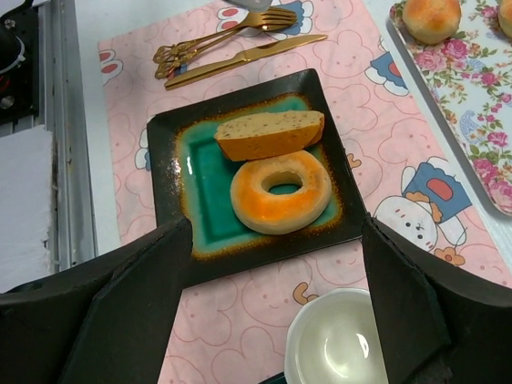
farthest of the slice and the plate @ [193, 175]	the plate
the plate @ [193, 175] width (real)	20.7 centimetres
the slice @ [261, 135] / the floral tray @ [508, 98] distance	27.5 centimetres
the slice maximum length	10.1 centimetres
